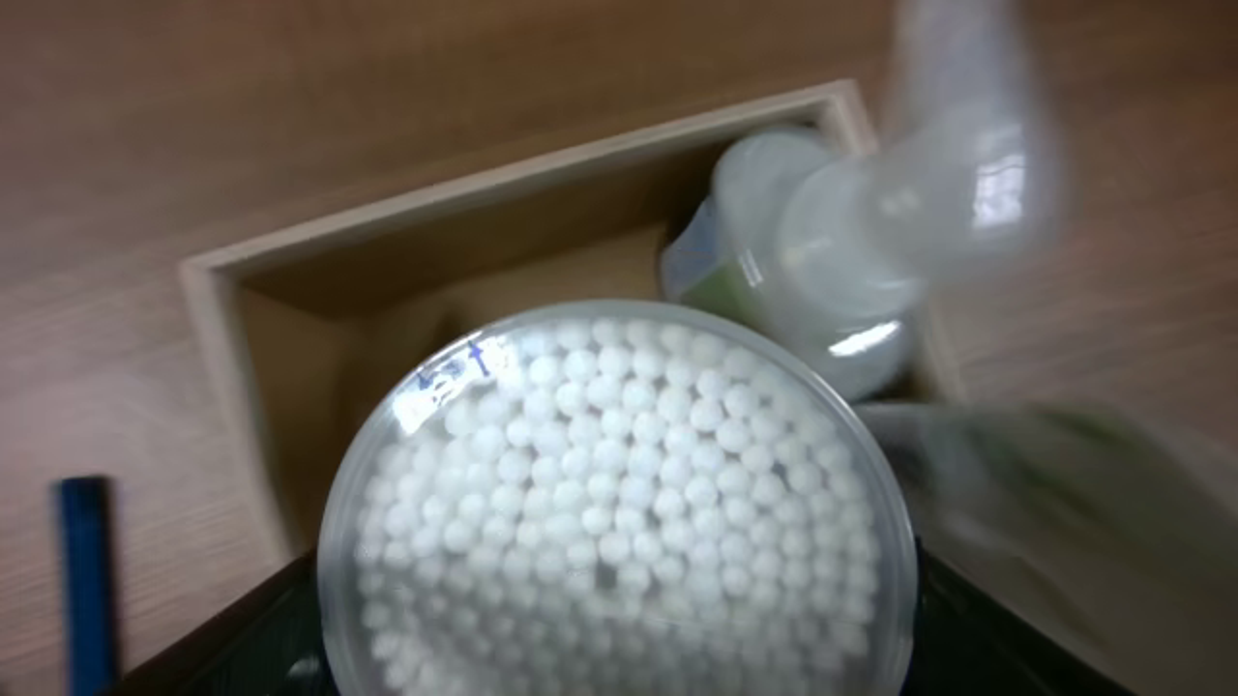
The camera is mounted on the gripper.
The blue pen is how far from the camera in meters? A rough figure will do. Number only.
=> 0.24
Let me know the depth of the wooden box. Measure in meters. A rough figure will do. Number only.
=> 0.22
